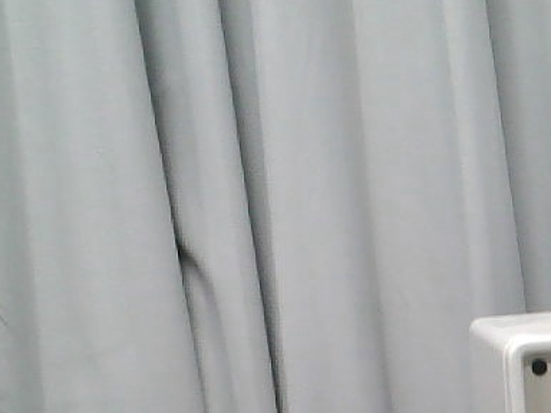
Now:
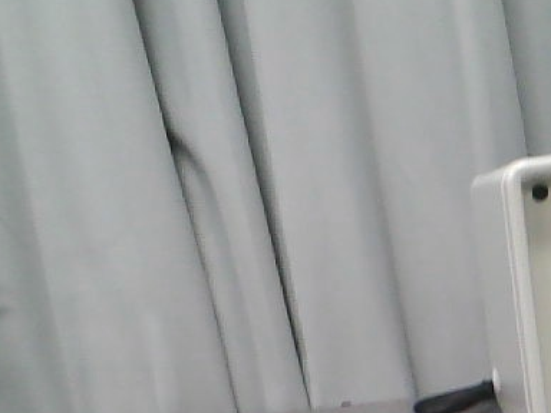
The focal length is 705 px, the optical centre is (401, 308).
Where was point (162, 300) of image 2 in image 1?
out of view
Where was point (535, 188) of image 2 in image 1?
[535, 363]
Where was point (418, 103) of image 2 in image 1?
[422, 237]
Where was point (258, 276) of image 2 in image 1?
[255, 395]
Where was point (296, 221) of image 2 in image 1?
[296, 343]
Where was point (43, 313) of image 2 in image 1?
out of view
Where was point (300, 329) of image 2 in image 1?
out of view
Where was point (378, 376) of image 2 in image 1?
out of view
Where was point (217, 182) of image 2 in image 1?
[222, 301]
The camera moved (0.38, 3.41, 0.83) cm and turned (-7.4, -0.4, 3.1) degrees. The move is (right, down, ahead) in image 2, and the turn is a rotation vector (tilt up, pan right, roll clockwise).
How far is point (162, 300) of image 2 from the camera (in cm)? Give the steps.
In image 1: out of view, so can't triangulate
Depth by eye ≈ 69.0 cm
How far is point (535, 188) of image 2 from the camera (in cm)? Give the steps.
In image 1: (535, 363)
Lens distortion: small
With the camera's turn undone = (535, 363) rotated by (7.4, 0.4, -3.1) degrees = (540, 264)
Parallax in y = 264 - 188 = 76 px
Pixels from centre = 264 - 308 = -44 px
Depth = (focal length × move down - pixels from centre × move ahead) / parallax = (705 × 3.41 - (-44) × 0.83) / 76 = (2404.05 - (-36.52)) / 76 = 2440.57 / 76 = 32.1 cm
